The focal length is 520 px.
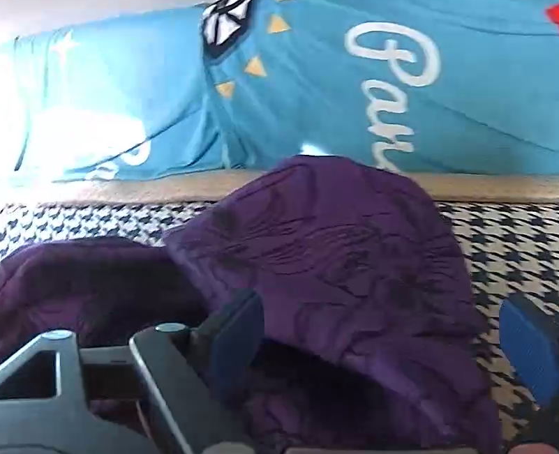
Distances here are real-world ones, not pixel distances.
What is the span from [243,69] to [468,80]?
0.684 feet

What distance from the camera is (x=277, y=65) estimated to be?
468mm

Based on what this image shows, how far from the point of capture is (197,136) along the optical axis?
1.669ft

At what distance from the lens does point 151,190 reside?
1.705 ft

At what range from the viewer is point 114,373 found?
0.09m

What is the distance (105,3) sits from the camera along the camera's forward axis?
1216 millimetres

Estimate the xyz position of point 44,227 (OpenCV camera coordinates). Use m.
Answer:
(-0.250, 0.005, 0.510)

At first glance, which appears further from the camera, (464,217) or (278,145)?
(278,145)

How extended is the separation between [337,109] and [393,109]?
2.01 inches

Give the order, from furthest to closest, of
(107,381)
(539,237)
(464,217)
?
(464,217) > (539,237) > (107,381)

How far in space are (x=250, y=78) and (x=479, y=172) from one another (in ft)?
0.76

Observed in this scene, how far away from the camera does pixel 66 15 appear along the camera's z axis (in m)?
1.13

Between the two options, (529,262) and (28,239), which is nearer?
(529,262)

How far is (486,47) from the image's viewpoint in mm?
411

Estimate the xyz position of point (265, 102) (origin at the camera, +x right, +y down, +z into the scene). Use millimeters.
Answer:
(-15, -116, 478)

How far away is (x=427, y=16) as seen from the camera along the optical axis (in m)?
0.42

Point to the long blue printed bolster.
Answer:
(516,86)

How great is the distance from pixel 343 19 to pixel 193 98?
16.5cm
